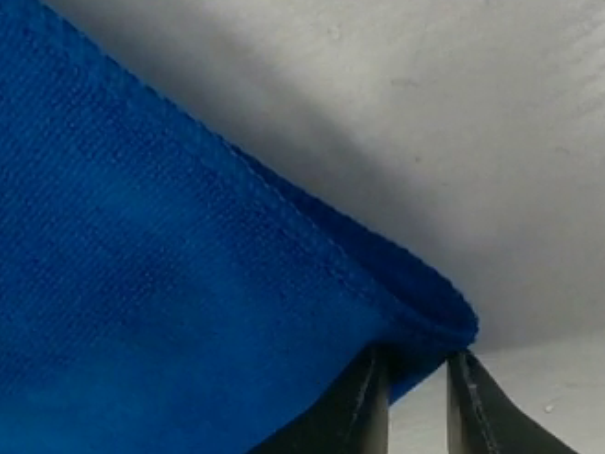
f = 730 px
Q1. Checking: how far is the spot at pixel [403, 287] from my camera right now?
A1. Roughly 13.9cm.

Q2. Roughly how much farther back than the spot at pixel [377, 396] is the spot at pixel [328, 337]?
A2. My estimate is 2.6cm.

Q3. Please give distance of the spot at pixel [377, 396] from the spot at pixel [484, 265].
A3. Best guess: 3.9cm.

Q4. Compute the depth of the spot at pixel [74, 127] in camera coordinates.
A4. I'd estimate 13.2cm.

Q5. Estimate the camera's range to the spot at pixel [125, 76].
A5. 12.8cm.

